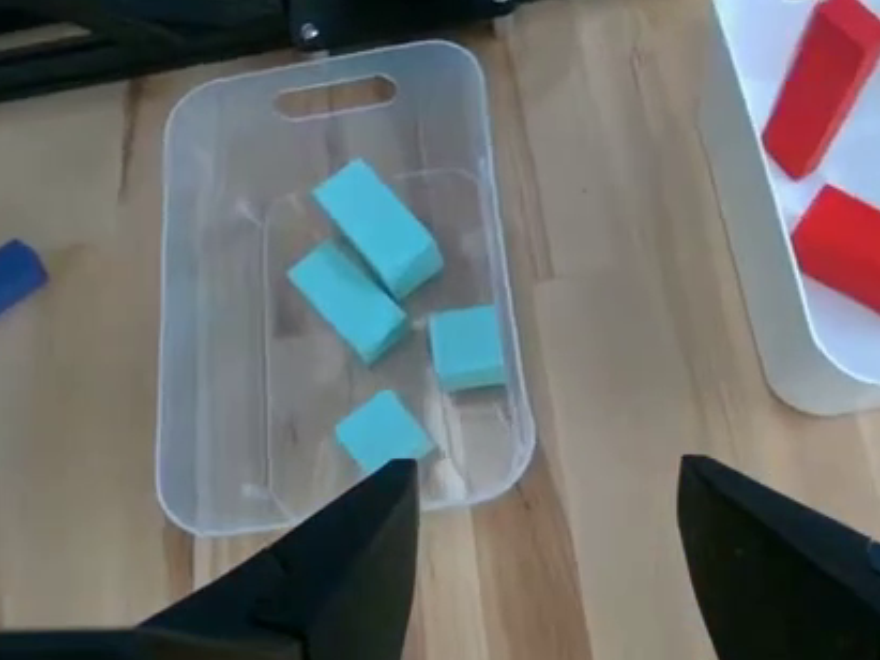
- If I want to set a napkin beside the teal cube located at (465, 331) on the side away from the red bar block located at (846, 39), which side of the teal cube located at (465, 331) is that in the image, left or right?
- left
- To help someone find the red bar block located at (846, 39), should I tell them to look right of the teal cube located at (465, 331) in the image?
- yes
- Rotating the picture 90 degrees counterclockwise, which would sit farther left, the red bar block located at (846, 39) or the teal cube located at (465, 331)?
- the red bar block
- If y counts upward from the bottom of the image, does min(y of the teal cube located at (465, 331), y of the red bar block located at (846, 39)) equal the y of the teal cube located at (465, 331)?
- yes
